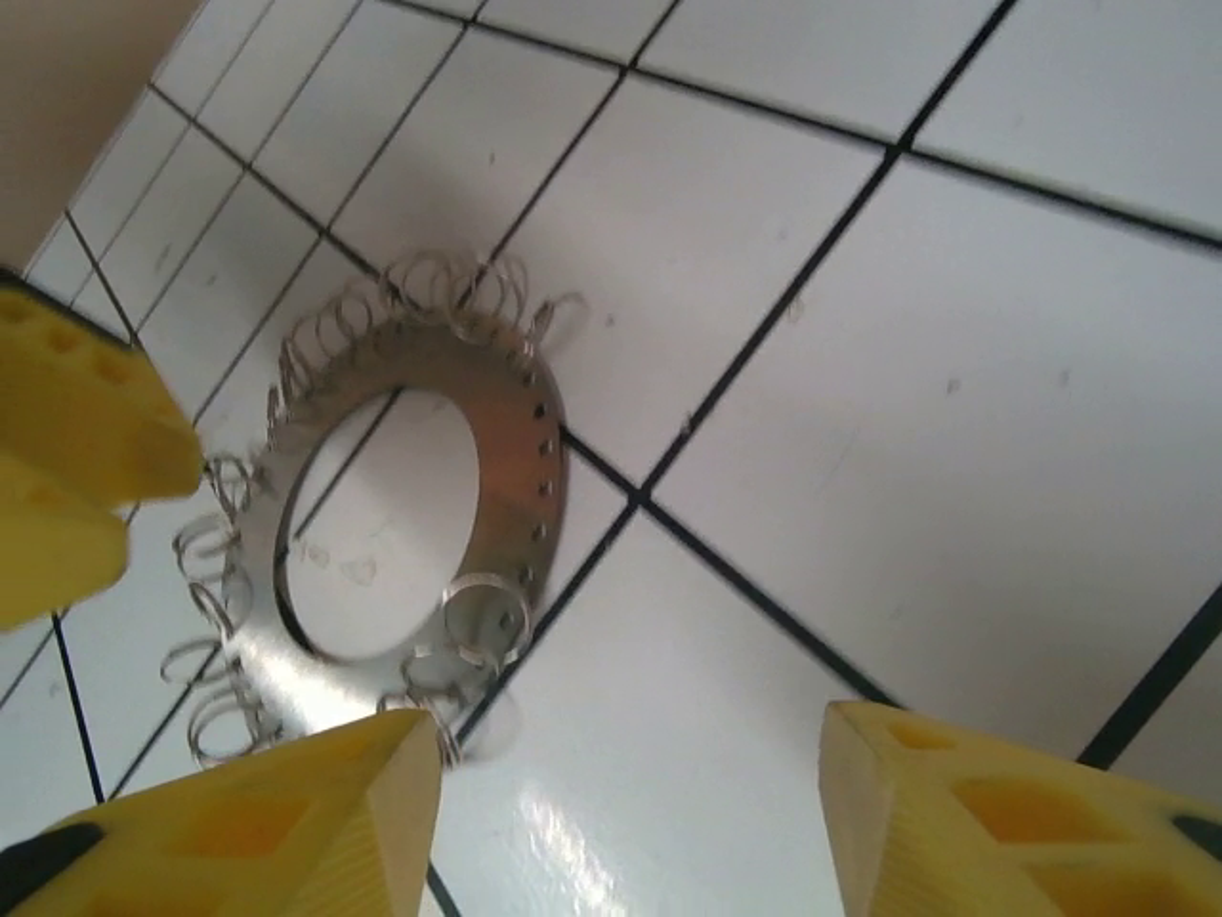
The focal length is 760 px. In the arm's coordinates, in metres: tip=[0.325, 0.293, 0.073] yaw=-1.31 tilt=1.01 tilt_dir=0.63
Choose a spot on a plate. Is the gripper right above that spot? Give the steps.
Plate: at (526, 480)
Where the gripper would land: (793, 770)
Gap right in the picture ~ -0.061 m
Gap up in the picture ~ 0.073 m
Picture right, in the arm's axes = (cos(yaw), sin(yaw)) = (cos(-1.31), sin(-1.31)) = (0.258, -0.966)
Picture up, in the arm's axes = (-sin(yaw), cos(yaw)) = (0.966, 0.258)
Move = gap right * picture right + gap up * picture up = -0.061 * (0.258, -0.966) + 0.073 * (0.966, 0.258) = (0.055, 0.078) m
Target = tip + move = (0.325, 0.293) + (0.055, 0.078) = (0.380, 0.371) m
Length of the move = sqrt(0.055**2 + 0.078**2) = 0.095 m
Lined up (within 0.02 m)? 0.095 >= 0.02, so no
